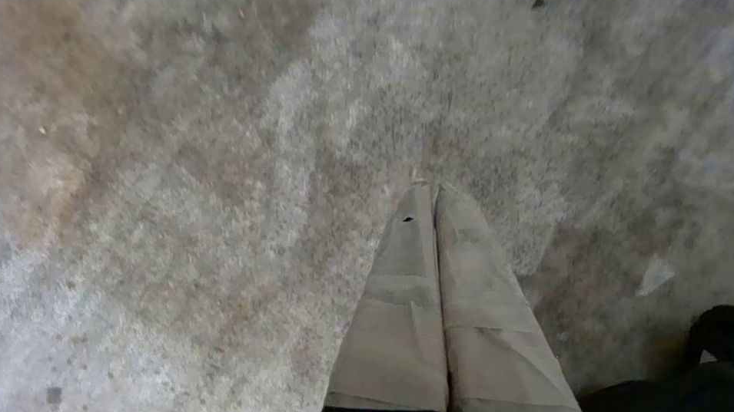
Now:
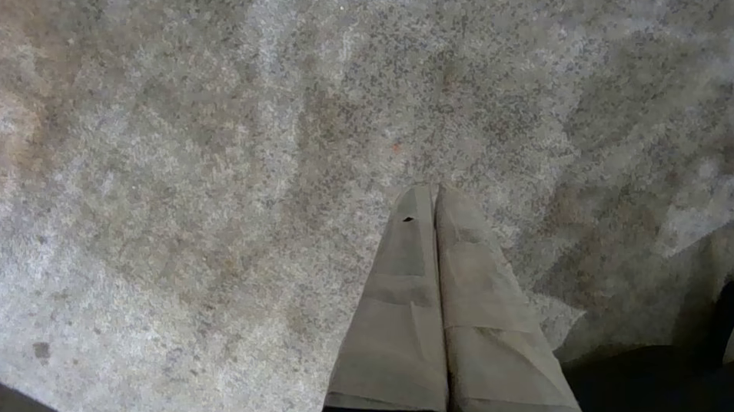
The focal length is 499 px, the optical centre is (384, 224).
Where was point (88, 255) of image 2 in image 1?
[111, 300]
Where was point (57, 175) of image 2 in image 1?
[92, 225]
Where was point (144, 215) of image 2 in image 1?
[167, 262]
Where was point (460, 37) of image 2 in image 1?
[447, 109]
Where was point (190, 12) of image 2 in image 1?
[223, 88]
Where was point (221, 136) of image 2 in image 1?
[241, 191]
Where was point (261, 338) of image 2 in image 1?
[266, 381]
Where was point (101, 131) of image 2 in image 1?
[137, 186]
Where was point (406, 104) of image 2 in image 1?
[402, 164]
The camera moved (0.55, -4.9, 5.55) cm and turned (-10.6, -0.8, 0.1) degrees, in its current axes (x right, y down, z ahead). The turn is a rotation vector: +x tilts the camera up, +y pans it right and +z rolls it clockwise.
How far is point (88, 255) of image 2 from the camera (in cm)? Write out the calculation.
Same point in image 1: (111, 300)
Lens distortion: small
Without the rotation = (111, 300) rotated by (10.6, 0.8, -0.1) degrees = (123, 207)
Parallax in y = 207 - 255 = -48 px
Pixels from centre = 207 - 224 = -17 px
Depth = (focal length * move down - pixels from centre * move ahead) / parallax = (499 * (-4.9) - (-17) * 5.55) / (-48) = (-2445.1 - (-94.35)) / (-48) = -2350.75 / (-48) = 49.0 cm
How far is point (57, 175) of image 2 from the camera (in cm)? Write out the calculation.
Same point in image 1: (92, 225)
Lens distortion: small
Without the rotation = (92, 225) rotated by (10.6, 0.8, -0.1) degrees = (96, 133)
Parallax in y = 133 - 175 = -42 px
Pixels from centre = 133 - 224 = -91 px
Depth = (focal length * move down - pixels from centre * move ahead) / parallax = (499 * (-4.9) - (-91) * 5.55) / (-42) = (-2445.1 - (-505.05)) / (-42) = -1940.05 / (-42) = 46.2 cm
